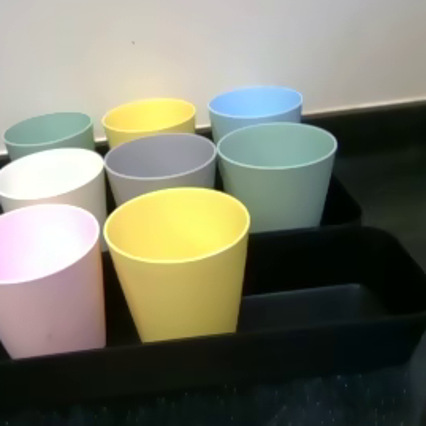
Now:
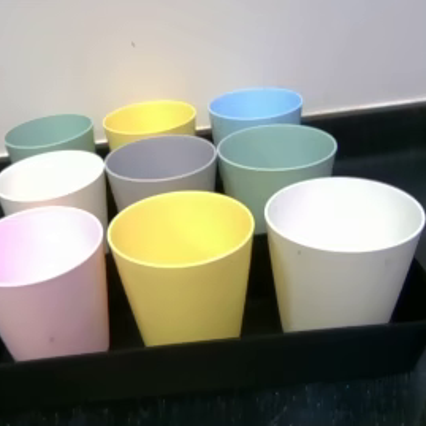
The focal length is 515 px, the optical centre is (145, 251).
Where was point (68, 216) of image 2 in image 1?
[65, 213]
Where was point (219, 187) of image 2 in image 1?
[218, 185]
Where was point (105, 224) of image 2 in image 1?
[101, 220]
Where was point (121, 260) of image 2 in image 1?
[117, 256]
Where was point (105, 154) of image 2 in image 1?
[104, 152]
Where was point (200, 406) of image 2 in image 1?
[199, 404]
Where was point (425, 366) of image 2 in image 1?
[424, 365]
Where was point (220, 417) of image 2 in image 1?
[219, 415]
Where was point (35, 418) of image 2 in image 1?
[33, 417]
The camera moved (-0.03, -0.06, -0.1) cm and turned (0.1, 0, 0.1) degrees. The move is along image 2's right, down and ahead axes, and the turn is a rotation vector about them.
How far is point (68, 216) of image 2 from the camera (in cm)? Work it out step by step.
In image 1: (65, 213)
Lens distortion: small
With the camera's turn undone = (65, 213) rotated by (-0.1, 0, -0.1) degrees = (65, 214)
Shift in x = 65 - 68 = -3 px, too small to triangulate
Estimated depth ≈ 29.4 cm
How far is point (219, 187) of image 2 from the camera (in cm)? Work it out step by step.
In image 1: (218, 185)
Lens distortion: small
With the camera's turn undone = (218, 185) rotated by (-0.1, 0, -0.1) degrees = (218, 186)
Shift in x = 218 - 219 = -1 px, too small to triangulate
Estimated depth ≈ 34.6 cm
